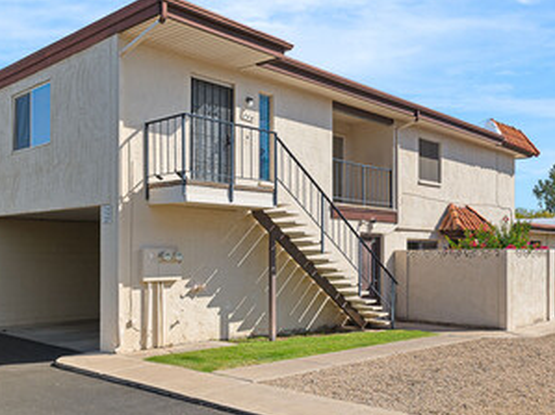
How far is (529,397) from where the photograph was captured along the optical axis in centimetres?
826

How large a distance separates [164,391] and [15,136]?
347 inches

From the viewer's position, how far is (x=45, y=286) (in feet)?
60.3

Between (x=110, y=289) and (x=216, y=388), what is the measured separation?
13.2 feet

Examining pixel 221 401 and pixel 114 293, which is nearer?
pixel 221 401

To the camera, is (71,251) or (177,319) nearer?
(177,319)

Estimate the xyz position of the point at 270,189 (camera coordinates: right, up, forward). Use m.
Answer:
(-0.13, 0.35, 13.55)

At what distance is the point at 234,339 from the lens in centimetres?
1407

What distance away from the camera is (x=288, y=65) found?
586 inches

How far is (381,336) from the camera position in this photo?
14.5 metres

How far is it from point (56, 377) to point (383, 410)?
211 inches

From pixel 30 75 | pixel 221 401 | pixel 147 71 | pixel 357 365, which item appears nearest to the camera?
pixel 221 401

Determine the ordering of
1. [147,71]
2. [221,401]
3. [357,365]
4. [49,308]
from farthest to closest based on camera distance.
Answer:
[49,308]
[147,71]
[357,365]
[221,401]

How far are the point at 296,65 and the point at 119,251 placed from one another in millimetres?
5732

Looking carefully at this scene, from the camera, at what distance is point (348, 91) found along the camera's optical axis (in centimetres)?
1676

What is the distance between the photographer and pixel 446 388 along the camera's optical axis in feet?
29.1

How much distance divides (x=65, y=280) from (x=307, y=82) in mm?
8399

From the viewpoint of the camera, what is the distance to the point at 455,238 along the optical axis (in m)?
20.3

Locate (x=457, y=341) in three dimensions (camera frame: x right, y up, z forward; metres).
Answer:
(3.48, -2.60, 13.19)

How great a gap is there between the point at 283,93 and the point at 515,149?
12.2m

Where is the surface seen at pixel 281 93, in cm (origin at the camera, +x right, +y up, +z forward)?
(10, 260, 1568)

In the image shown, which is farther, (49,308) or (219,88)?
(49,308)

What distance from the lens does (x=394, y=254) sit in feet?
58.6
